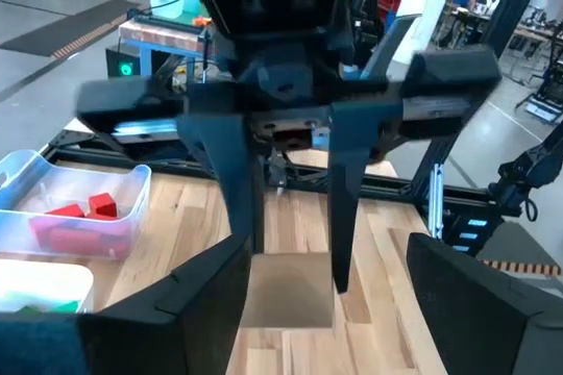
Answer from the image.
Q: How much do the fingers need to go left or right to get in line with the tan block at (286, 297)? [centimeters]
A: left 1.6 cm
